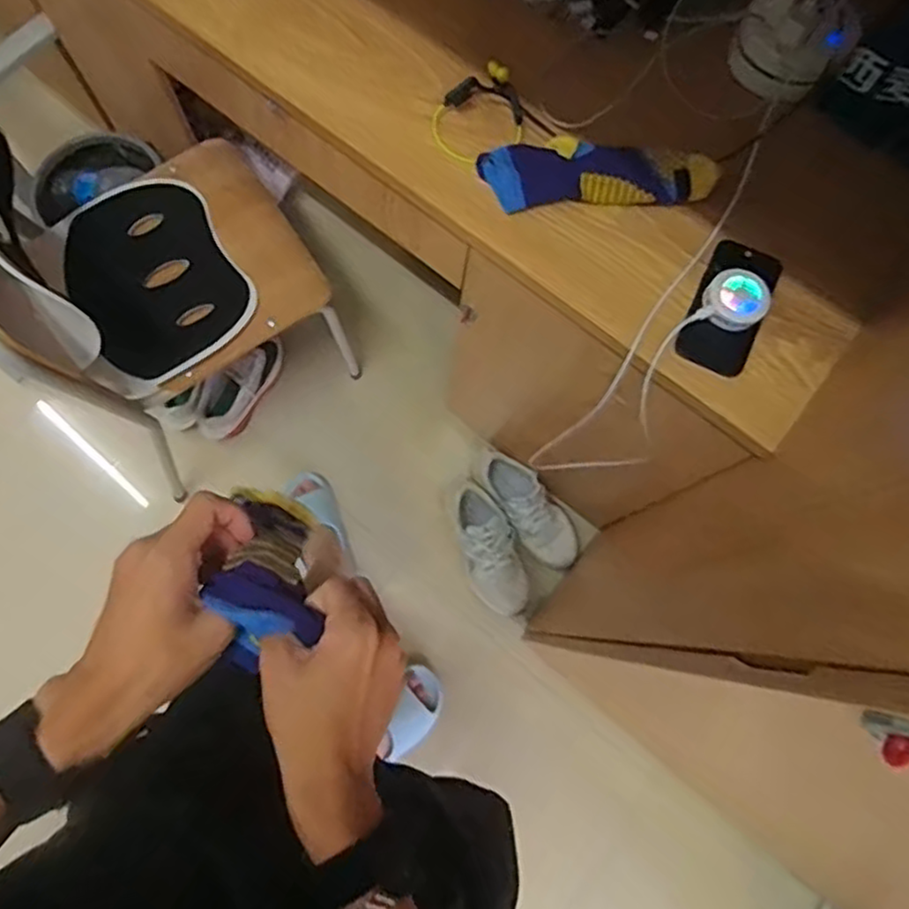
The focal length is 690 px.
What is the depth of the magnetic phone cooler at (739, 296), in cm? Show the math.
Edges: (701, 300), (771, 300)
Physical span ≈ 7.1 cm
Span in the image = 771 - 701 = 70 px
Depth = focal length · physical span / span in the image = 690 · 7.1 / 70 = 70.0 cm
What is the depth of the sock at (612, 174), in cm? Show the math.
Edges: (482, 181), (720, 168)
Physical span ≈ 25.6 cm
Span in the image = √((720 - 482)² + (181 - 168)²) = 238 px
Depth = focal length · physical span / span in the image = 690 · 25.6 / 238 = 74.2 cm
